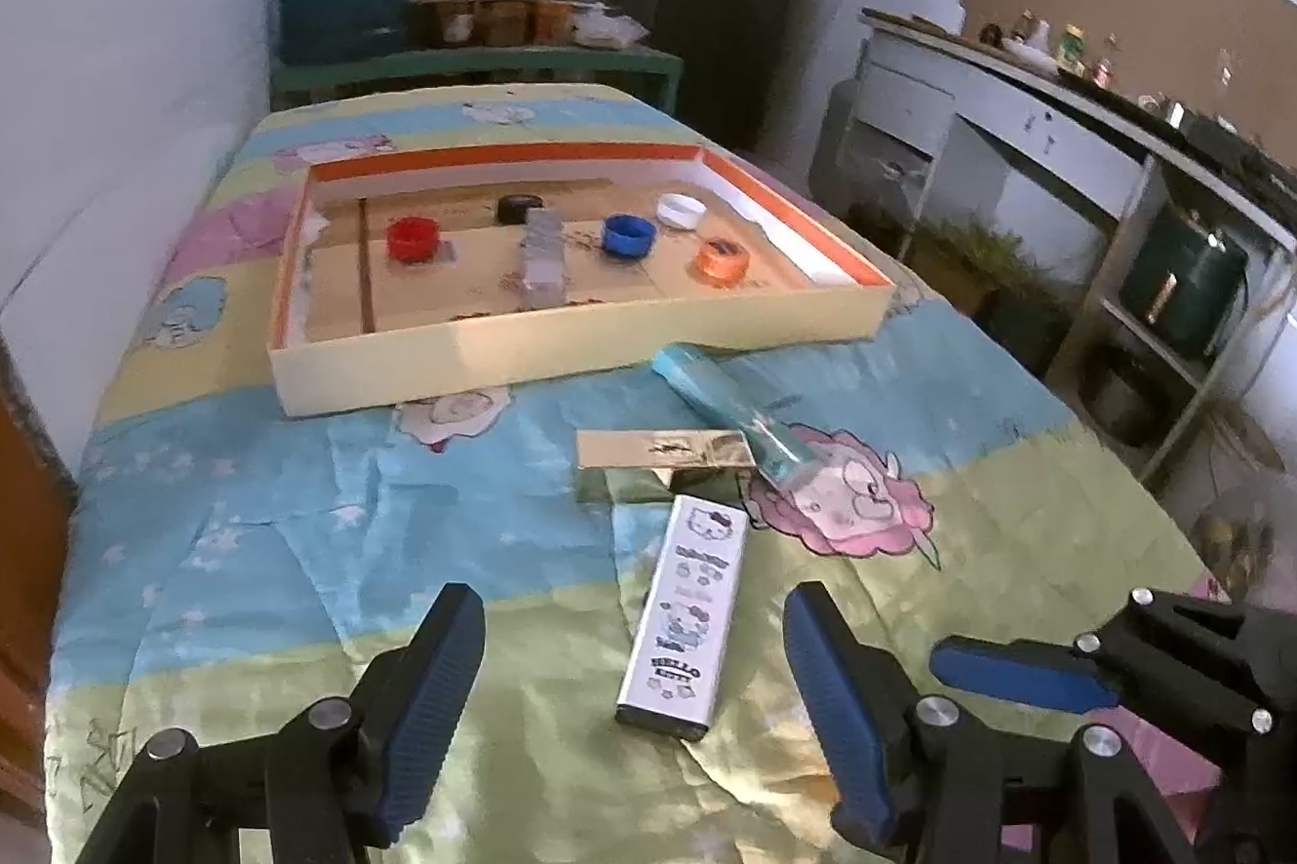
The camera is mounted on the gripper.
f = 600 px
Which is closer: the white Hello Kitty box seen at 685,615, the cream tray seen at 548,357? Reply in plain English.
Between the white Hello Kitty box seen at 685,615 and the cream tray seen at 548,357, the one that comes first in depth is the white Hello Kitty box.
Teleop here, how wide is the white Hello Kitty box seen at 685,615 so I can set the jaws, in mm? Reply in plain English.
A gripper closing on the white Hello Kitty box seen at 685,615 needs an opening of about 25 millimetres.
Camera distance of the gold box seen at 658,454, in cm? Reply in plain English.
The gold box seen at 658,454 lies at roughly 19.8 centimetres from the camera.
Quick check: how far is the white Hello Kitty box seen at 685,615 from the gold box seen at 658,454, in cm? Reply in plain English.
The segment joining the white Hello Kitty box seen at 685,615 and the gold box seen at 658,454 has a length of 5.7 centimetres.
